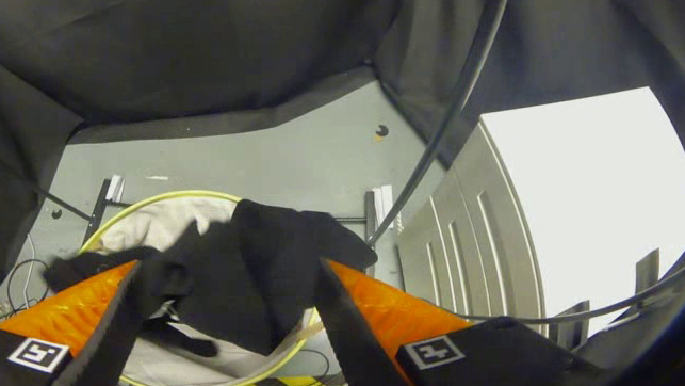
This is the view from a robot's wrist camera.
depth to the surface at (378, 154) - 1192 millimetres
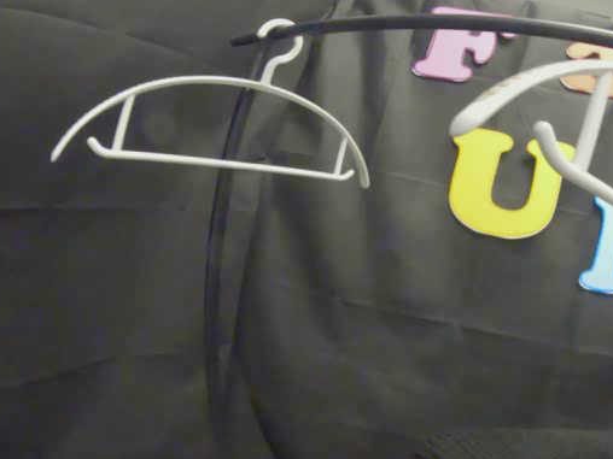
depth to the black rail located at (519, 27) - 241 millimetres
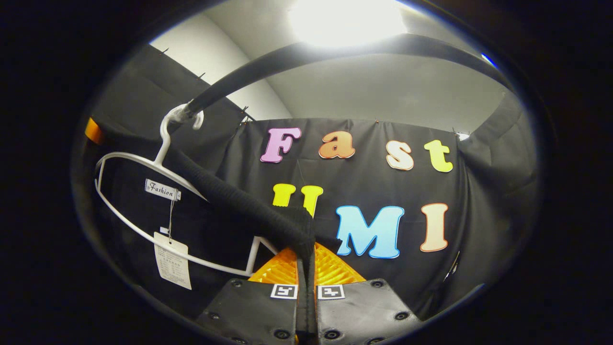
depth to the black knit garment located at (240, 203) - 123 millimetres
